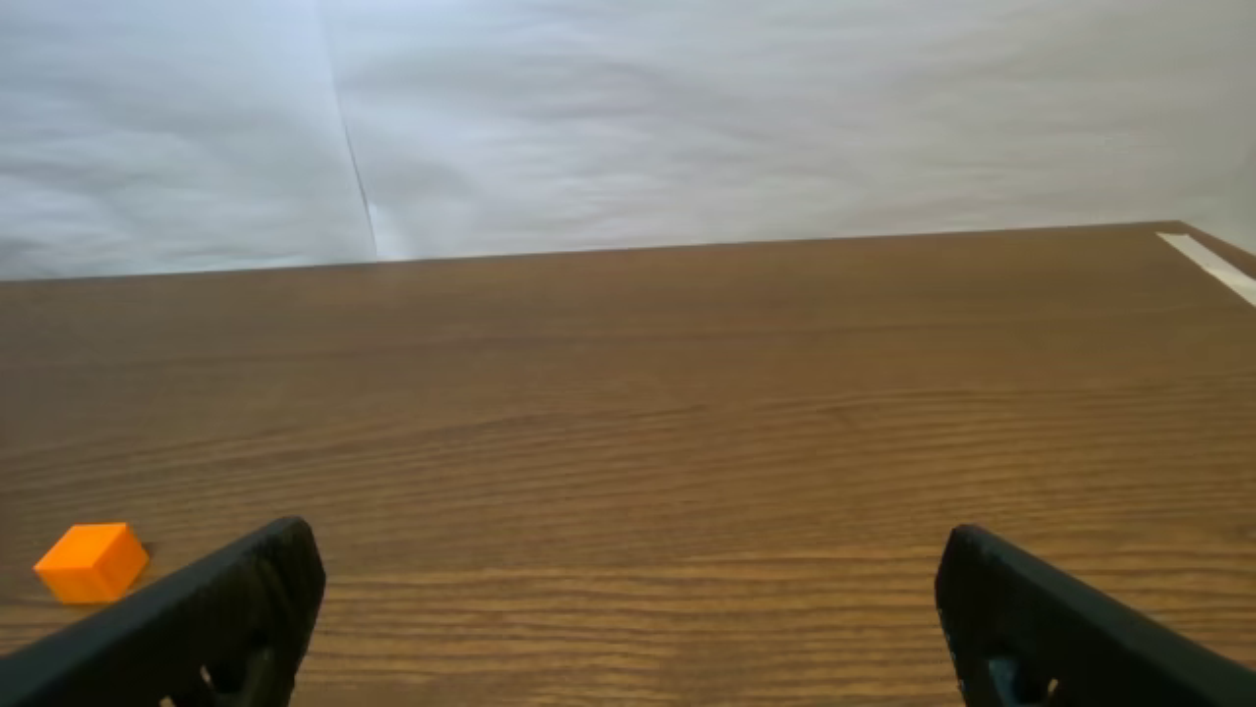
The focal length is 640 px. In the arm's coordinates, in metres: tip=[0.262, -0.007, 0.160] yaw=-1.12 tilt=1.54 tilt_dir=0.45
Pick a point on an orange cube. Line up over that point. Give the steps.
Orange cube: pixel (89, 568)
Where the gripper would land: below the image
Offset right in the image: about -0.258 m
Offset up in the image: about 0.133 m
Image right, in the arm's axes = (cos(yaw), sin(yaw)) = (cos(-1.12), sin(-1.12)) = (0.436, -0.900)
Image up, in the arm's axes = (-sin(yaw), cos(yaw)) = (0.900, 0.436)
Move = offset right * image right + offset up * image up = -0.258 * (0.436, -0.900) + 0.133 * (0.900, 0.436) = (0.007, 0.290) m
Target = tip + move = (0.262, -0.007) + (0.007, 0.290) = (0.269, 0.283) m
Distance to move = sqrt(0.007^2 + 0.290^2) = 0.290 m
Lined up to begin with (within 0.02 m)? 0.290 >= 0.02, so no
